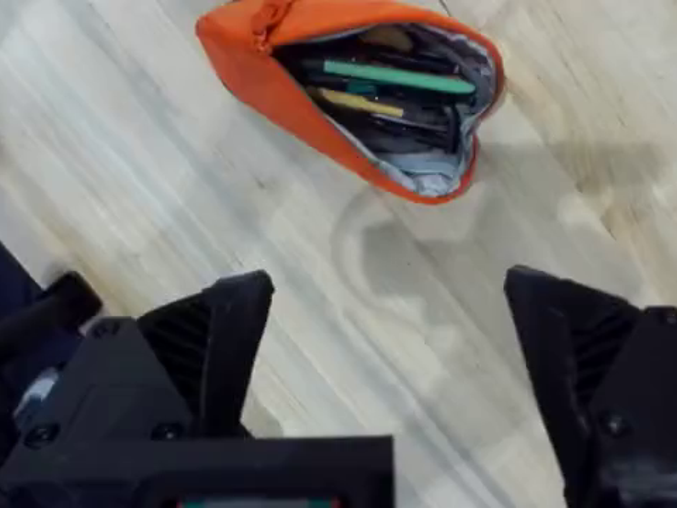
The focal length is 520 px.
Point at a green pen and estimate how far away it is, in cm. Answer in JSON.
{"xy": [397, 76], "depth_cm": 38.0}
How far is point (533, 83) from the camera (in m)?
0.410
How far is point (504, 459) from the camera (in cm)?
48.3
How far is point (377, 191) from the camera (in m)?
0.442
